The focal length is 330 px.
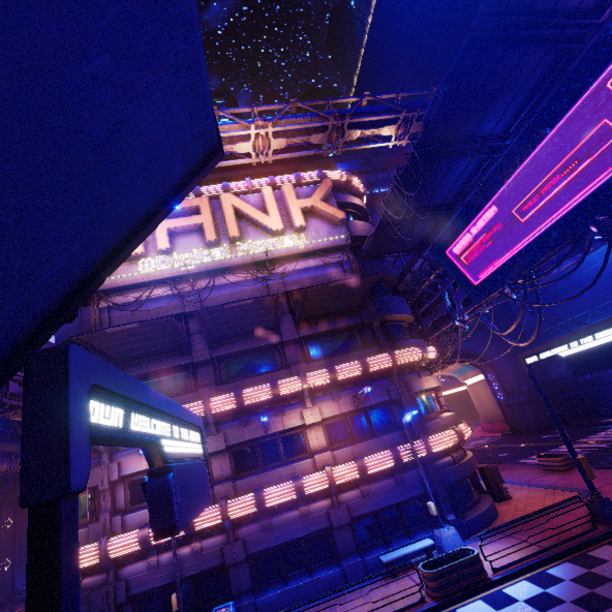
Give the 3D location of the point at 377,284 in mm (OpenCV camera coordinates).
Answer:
(4794, -1404, 22291)

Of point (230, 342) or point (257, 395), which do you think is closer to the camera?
point (257, 395)

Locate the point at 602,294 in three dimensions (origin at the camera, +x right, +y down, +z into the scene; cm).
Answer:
(3334, -131, 3796)

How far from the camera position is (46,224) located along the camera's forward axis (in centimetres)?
321

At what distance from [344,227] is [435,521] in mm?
16906

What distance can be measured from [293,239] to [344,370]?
28.2ft

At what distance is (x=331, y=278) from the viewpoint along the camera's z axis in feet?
68.7

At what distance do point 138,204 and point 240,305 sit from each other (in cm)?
1114

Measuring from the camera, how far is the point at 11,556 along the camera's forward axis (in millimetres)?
34656

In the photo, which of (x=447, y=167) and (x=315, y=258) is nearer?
(x=447, y=167)

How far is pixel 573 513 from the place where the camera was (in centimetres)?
1528

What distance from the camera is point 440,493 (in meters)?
16.2

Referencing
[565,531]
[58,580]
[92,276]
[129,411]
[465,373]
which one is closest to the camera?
[58,580]

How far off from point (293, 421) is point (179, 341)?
7095mm

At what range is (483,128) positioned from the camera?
45.1 ft

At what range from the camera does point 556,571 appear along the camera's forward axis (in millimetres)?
11615

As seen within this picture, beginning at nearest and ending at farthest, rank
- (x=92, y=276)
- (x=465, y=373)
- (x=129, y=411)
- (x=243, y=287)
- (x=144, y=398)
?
(x=129, y=411) → (x=144, y=398) → (x=92, y=276) → (x=243, y=287) → (x=465, y=373)

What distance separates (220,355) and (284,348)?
11.9 ft

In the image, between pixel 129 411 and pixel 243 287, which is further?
pixel 243 287

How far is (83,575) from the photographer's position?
551 inches

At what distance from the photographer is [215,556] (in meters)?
14.5

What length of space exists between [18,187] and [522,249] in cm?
1811

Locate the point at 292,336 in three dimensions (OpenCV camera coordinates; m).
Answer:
(-0.82, 1.76, 18.93)
